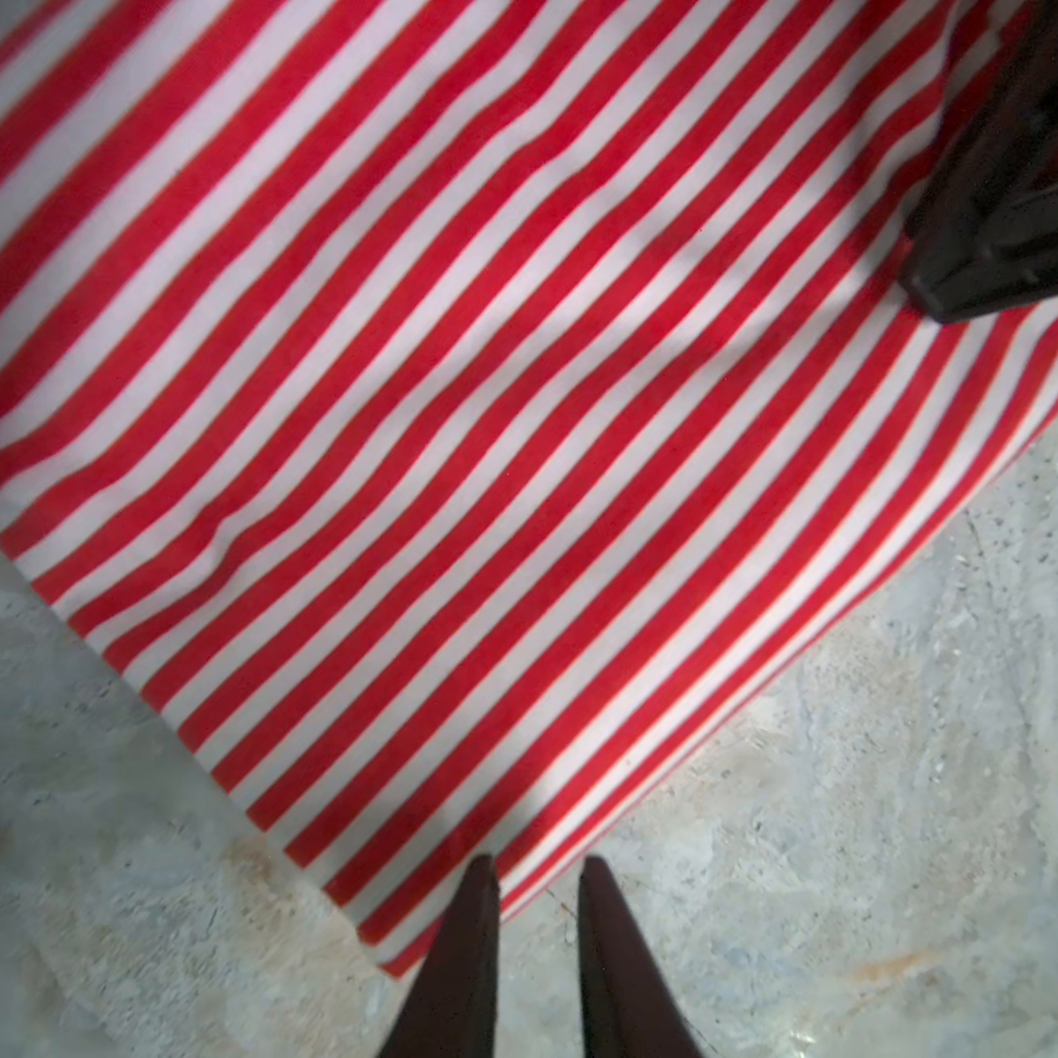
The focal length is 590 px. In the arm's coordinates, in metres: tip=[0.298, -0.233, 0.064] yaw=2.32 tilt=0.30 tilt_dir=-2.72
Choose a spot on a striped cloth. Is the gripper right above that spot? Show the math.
Striped cloth: pixel (393, 336)
Spot straight below the gripper: (527, 755)
Gap right in the picture: about -0.023 m
Gap up in the picture: about 0.081 m
Picture right, in the arm's axes = (cos(yaw), sin(yaw)) = (cos(2.32), sin(2.32)) = (-0.681, 0.732)
Picture up, in the arm's axes = (-sin(yaw), cos(yaw)) = (-0.732, -0.681)
Move = gap right * picture right + gap up * picture up = -0.023 * (-0.681, 0.732) + 0.081 * (-0.732, -0.681) = (-0.044, -0.072) m
Goal = tip + move = (0.298, -0.233) + (-0.044, -0.072) = (0.254, -0.305) m
Length of the move = sqrt((-0.044)^2 + (-0.072)^2) = 0.084 m
Lined up (within 0.02 m)? 0.084 >= 0.02, so no
